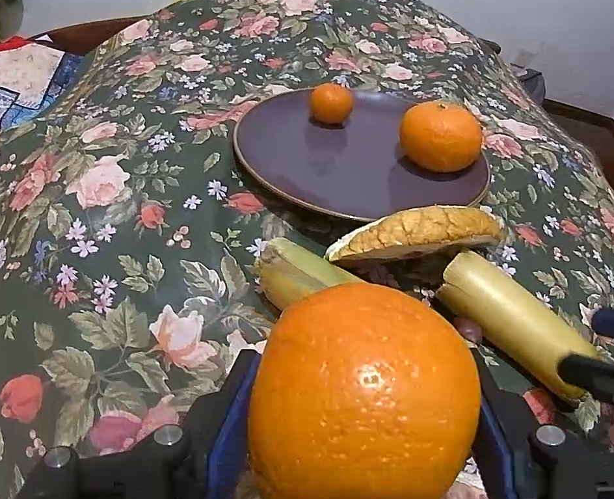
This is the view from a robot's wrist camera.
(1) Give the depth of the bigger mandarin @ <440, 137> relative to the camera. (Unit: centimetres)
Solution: 26.1 cm
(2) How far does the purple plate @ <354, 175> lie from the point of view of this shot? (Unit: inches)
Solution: 10.9 in
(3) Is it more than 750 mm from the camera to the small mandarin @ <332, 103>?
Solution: Nope
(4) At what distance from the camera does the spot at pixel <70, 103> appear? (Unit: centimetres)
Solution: 42.6 cm
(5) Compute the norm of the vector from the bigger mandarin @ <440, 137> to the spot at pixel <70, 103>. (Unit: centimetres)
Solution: 44.7 cm
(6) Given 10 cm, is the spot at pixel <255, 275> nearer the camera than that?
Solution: Nope
